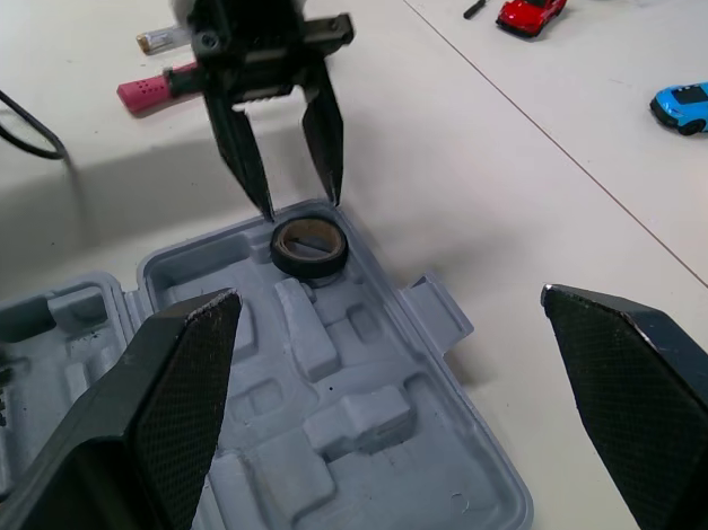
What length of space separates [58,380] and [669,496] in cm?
24.3

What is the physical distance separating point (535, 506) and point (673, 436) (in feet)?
0.52

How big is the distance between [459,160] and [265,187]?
0.561ft

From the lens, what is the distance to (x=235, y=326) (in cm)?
9.9

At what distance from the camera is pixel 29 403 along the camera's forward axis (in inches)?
8.13

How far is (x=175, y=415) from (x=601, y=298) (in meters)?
0.08

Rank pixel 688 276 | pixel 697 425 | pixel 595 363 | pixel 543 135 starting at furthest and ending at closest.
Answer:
pixel 543 135
pixel 688 276
pixel 595 363
pixel 697 425

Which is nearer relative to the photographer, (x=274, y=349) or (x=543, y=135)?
(x=274, y=349)

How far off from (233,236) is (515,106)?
0.889ft

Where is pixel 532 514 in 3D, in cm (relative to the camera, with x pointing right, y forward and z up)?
(7.3, 17.7, -10.2)

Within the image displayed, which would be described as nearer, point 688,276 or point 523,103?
point 688,276

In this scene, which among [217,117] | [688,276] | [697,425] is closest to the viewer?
[697,425]

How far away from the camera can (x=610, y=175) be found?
334 millimetres

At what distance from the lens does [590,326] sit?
0.274ft

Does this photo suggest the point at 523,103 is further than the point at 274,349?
Yes

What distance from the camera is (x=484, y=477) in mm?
191

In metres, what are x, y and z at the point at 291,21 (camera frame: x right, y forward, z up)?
(-0.028, 0.200, 0.111)

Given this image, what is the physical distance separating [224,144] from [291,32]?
60mm

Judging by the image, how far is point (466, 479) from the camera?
0.19 meters

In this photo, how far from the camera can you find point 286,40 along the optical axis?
202mm

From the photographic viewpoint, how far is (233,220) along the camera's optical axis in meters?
0.28

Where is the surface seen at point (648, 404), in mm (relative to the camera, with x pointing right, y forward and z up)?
(46, 68, -22)

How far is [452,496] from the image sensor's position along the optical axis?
0.618ft
